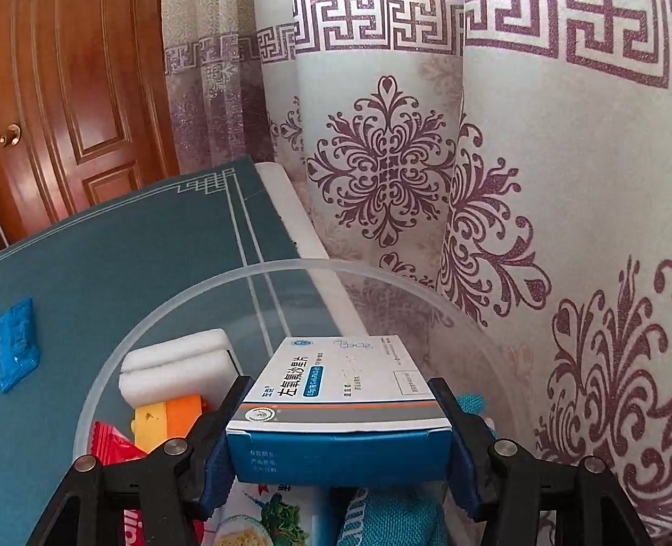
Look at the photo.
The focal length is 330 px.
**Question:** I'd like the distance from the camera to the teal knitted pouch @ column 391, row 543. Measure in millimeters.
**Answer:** 75 mm

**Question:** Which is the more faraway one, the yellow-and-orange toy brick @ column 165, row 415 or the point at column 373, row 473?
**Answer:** The yellow-and-orange toy brick @ column 165, row 415

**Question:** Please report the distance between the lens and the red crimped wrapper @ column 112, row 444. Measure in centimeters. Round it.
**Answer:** 10 cm

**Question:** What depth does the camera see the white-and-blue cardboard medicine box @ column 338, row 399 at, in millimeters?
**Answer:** 95 mm

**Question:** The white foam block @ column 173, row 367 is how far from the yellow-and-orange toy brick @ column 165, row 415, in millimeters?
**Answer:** 24 mm

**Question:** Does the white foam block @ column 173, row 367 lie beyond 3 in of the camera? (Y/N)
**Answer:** Y

